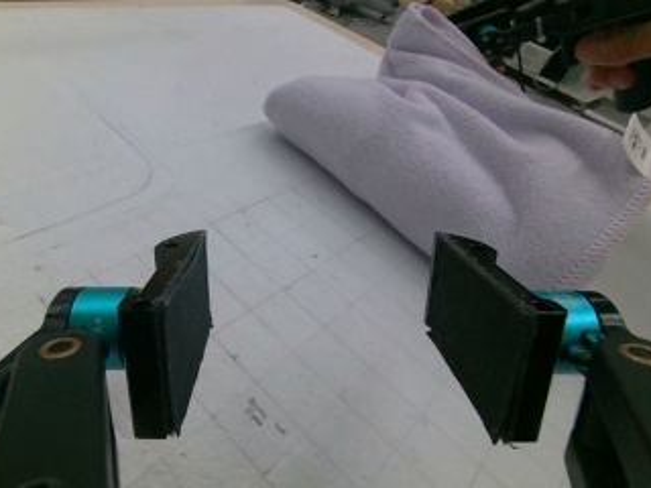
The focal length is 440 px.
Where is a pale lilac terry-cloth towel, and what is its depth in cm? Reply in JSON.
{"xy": [472, 163], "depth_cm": 22.0}
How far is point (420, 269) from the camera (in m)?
0.221
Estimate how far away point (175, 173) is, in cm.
22.8
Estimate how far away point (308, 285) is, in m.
0.193
